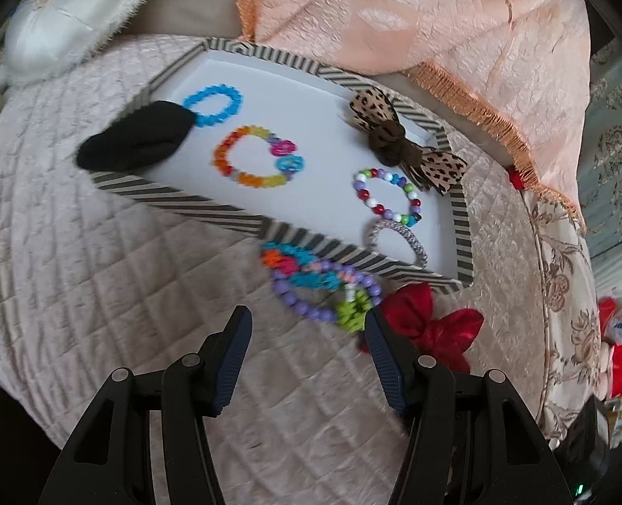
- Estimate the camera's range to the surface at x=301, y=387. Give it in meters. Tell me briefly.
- 0.148 metres.
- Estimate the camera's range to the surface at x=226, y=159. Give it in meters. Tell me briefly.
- 0.187 metres.
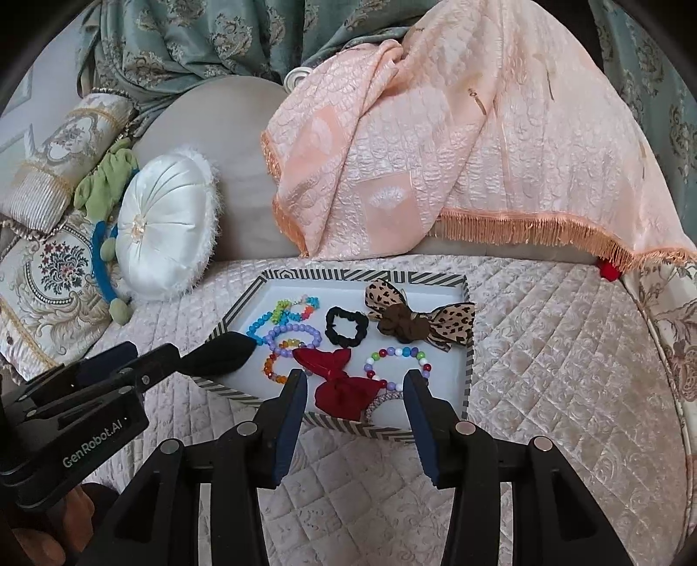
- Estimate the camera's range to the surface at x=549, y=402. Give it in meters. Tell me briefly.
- 0.214 metres.
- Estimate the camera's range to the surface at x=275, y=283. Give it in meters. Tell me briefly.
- 0.458 metres.
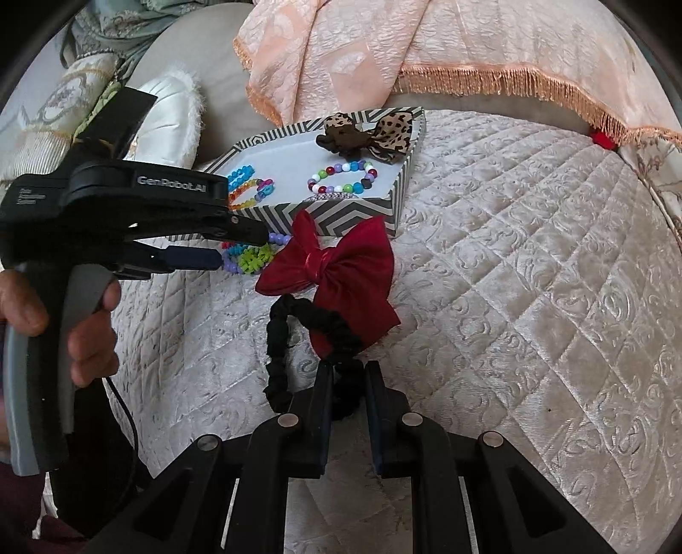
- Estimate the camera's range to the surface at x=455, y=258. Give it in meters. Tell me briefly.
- 0.160 metres.
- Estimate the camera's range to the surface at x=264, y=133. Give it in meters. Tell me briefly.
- 0.362 metres.
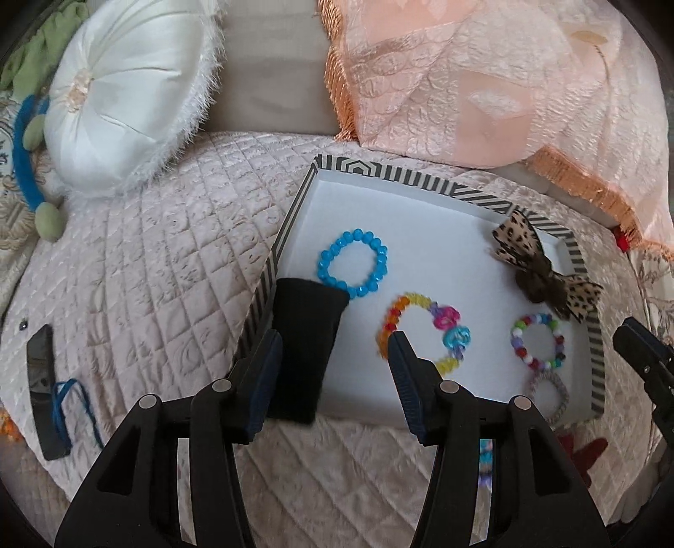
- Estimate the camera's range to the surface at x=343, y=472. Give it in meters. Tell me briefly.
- 0.140 metres.
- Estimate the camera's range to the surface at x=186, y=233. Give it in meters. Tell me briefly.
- 0.238 metres.
